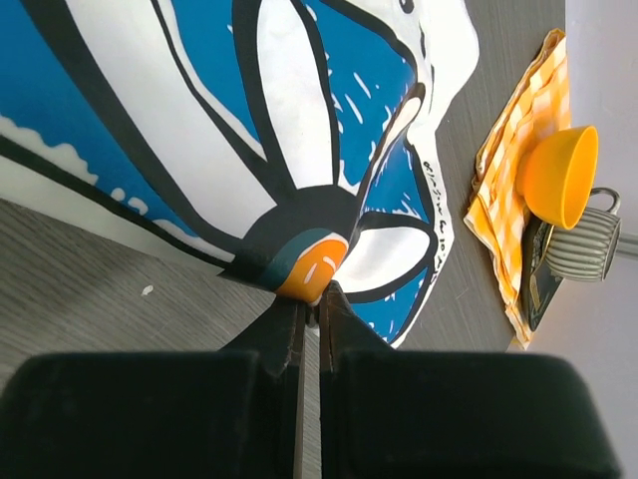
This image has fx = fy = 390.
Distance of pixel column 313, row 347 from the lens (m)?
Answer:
0.105 metres.
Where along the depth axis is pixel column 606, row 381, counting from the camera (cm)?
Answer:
55.1 centimetres.
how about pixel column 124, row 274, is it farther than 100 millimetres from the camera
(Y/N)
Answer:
Y.
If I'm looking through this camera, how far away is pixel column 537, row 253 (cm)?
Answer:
49.4 centimetres.
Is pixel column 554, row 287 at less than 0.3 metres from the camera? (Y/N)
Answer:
N.
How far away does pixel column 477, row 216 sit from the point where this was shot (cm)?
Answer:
37.2 centimetres.
